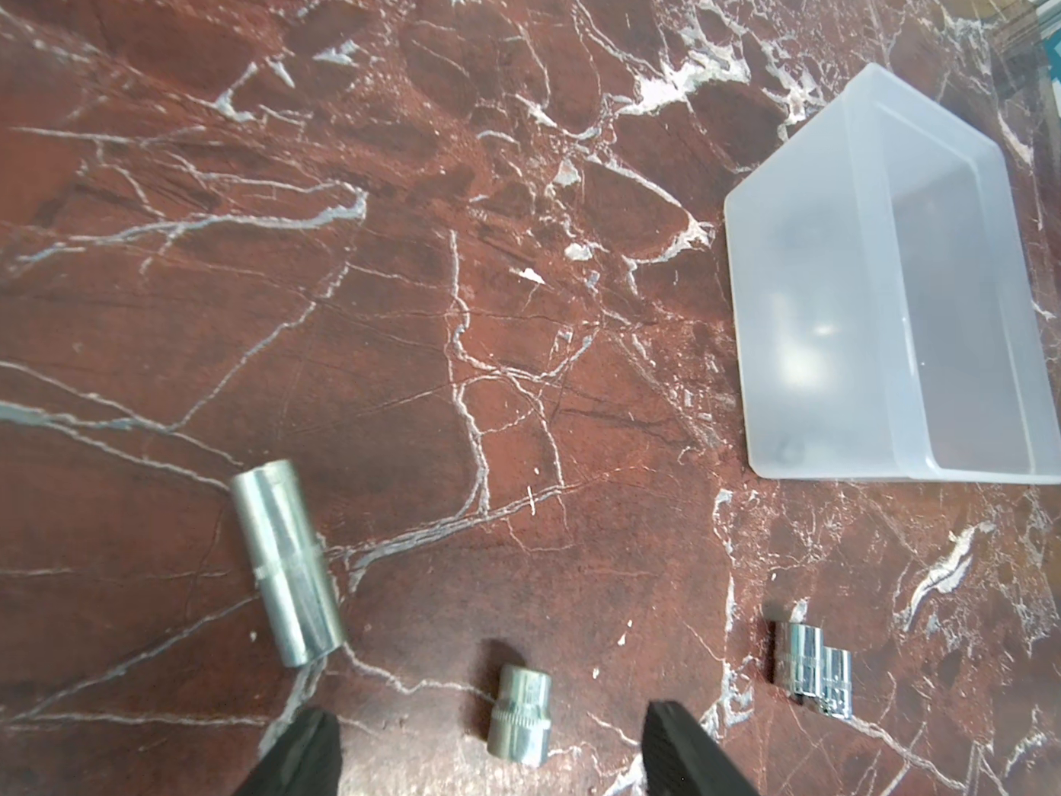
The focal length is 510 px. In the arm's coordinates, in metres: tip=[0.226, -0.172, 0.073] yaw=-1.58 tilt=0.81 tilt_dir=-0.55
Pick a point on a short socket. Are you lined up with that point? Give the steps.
Short socket: pixel (520, 716)
Spot straight below the gripper: (387, 658)
Error right in the image ≈ 0.036 m
Error up in the image ≈ -0.016 m
Image right, in the arm's axes = (cos(yaw), sin(yaw)) = (cos(-1.58), sin(-1.58)) = (-0.009, -1.000)
Image up, in the arm's axes = (-sin(yaw), cos(yaw)) = (1.000, -0.009)
Move = error right × image right + error up × image up = 0.036 × (-0.009, -1.000) + (-0.016) × (1.000, -0.009) = (-0.016, -0.036) m
Goal = tip + move = (0.226, -0.172) + (-0.016, -0.036) = (0.210, -0.208) m
Distance to move = √((-0.016)² + (-0.036)²) = 0.039 m
Lined up (within 0.02 m)? 0.039 ≥ 0.02, so no
